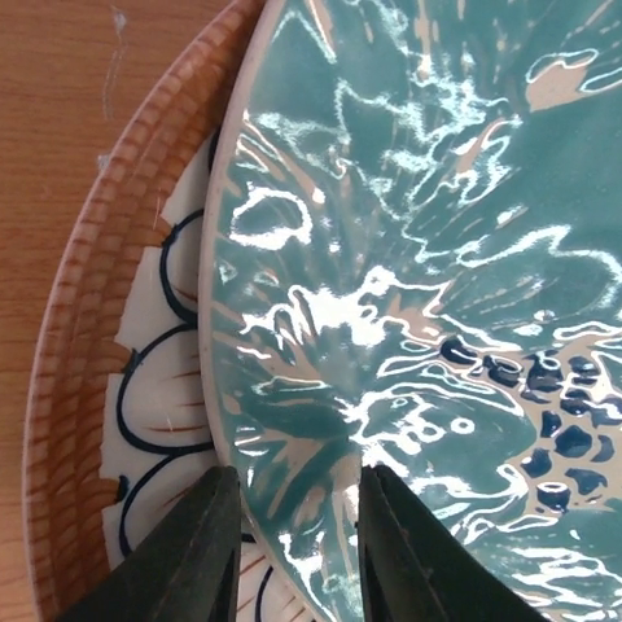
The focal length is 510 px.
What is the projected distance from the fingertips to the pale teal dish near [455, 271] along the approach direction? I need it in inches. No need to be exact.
1
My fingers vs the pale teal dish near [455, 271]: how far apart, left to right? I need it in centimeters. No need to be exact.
right by 3
